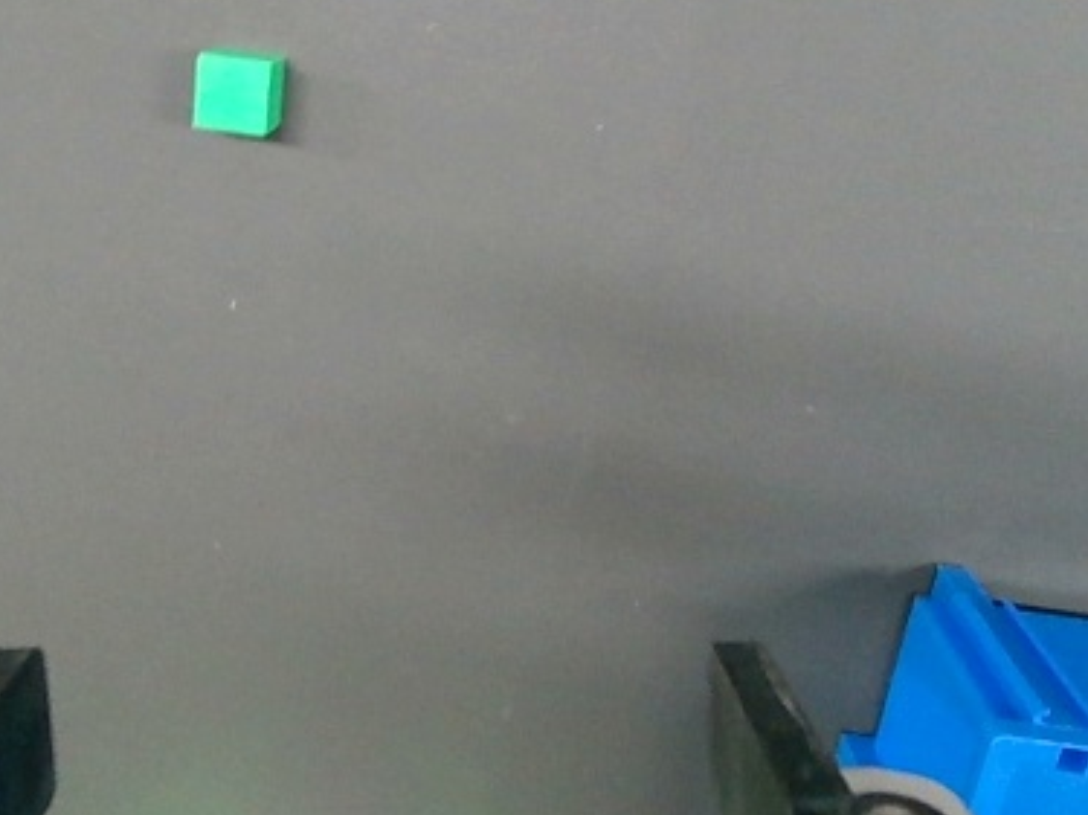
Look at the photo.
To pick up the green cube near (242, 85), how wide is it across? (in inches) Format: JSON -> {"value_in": 1.7}
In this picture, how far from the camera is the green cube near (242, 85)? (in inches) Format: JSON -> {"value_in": 21.0}
